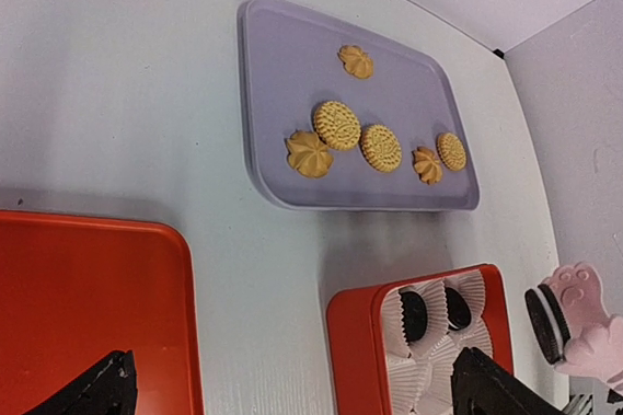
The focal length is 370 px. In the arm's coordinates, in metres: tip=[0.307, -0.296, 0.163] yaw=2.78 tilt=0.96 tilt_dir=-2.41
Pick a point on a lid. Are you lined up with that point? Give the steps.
Lid: at (56, 291)
Going straight down, the gripper lands at: (162, 343)
Gap right in the picture ≈ -0.070 m
Gap up in the picture ≈ 0.025 m
Picture right, in the arm's axes = (cos(yaw), sin(yaw)) = (cos(2.78), sin(2.78)) = (-0.935, 0.354)
Picture up, in the arm's axes = (-sin(yaw), cos(yaw)) = (-0.354, -0.935)
Move = gap right × picture right + gap up × picture up = -0.070 × (-0.935, 0.354) + 0.025 × (-0.354, -0.935) = (0.057, -0.048) m
Goal = tip + move = (0.307, -0.296) + (0.057, -0.048) = (0.364, -0.344) m
Distance to move = √(0.057² + (-0.048)²) = 0.075 m
Lined up (within 0.02 m)? 0.075 ≥ 0.02, so no
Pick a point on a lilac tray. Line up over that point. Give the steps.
Lilac tray: at (295, 72)
Going straight down, the gripper lands at: (162, 343)
Gap right in the picture ≈ 0.095 m
Gap up in the picture ≈ 0.240 m
Picture right, in the arm's axes = (cos(yaw), sin(yaw)) = (cos(2.78), sin(2.78)) = (-0.935, 0.354)
Picture up, in the arm's axes = (-sin(yaw), cos(yaw)) = (-0.354, -0.935)
Move = gap right × picture right + gap up × picture up = 0.095 × (-0.935, 0.354) + 0.240 × (-0.354, -0.935) = (-0.174, -0.191) m
Goal = tip + move = (0.307, -0.296) + (-0.174, -0.191) = (0.133, -0.487) m
Distance to move = √((-0.174)² + (-0.191)²) = 0.258 m
Lined up already (within 0.02 m)? 0.258 ≥ 0.02, so no
